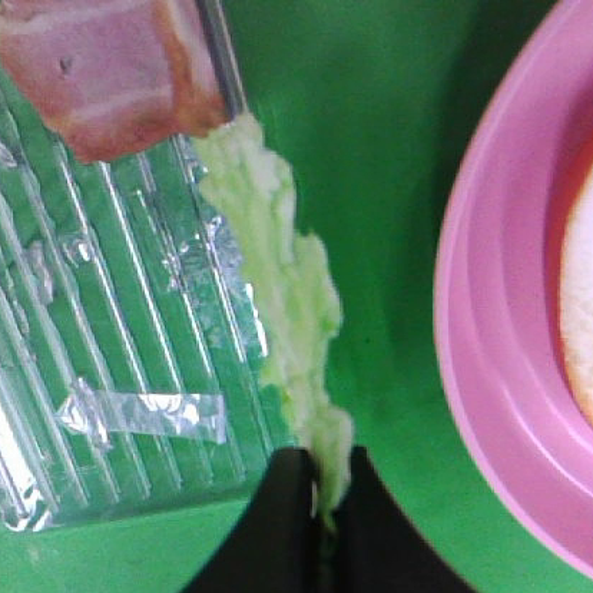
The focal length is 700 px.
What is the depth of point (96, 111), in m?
0.187
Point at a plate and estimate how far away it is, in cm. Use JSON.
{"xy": [489, 330], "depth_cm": 19.3}
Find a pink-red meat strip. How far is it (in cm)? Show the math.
Position in the image: (109, 73)
Edge pixels: (20, 90), (203, 38)
Span in pixels = sqrt((203 - 20)^2 + (90 - 38)^2) = 190 px
Physical span: about 5.0 cm
Distance from the camera = focal length * physical span / span in pixels = 700 * 5.0 / 190 = 18.4 cm
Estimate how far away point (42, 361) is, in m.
0.222
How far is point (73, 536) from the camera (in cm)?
24.8
